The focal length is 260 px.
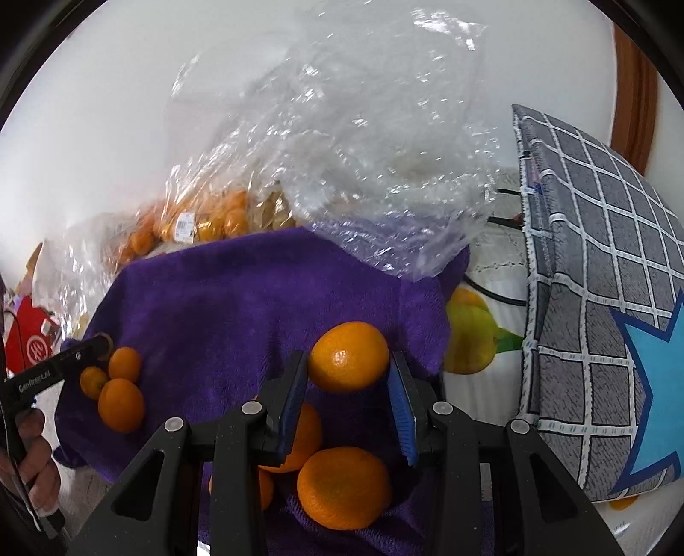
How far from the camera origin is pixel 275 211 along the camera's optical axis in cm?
23.9

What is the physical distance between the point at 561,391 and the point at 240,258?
0.795 ft

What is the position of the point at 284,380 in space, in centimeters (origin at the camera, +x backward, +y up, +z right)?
(-9.2, -3.3, -2.3)

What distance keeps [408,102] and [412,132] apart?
22 mm

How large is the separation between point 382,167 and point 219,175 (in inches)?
8.63

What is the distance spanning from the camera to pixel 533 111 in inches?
6.68

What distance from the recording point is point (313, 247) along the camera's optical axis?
19.2 centimetres

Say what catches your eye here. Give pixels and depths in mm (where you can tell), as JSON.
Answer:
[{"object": "orange mandarin", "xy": [349, 357], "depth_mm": 106}, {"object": "grey checked box", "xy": [599, 299]}]

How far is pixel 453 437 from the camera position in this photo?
0.06m

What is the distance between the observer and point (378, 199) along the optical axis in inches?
6.98

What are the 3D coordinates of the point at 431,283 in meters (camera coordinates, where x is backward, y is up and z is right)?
(-0.136, 0.004, 0.045)

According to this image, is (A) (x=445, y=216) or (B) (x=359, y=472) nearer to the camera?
(B) (x=359, y=472)

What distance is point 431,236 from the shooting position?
5.70 inches

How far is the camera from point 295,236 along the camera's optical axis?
193 mm

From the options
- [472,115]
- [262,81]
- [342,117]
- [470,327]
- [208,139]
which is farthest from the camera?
[208,139]

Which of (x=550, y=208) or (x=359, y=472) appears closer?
(x=359, y=472)

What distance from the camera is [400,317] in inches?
5.48

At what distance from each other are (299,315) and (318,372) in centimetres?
7.5
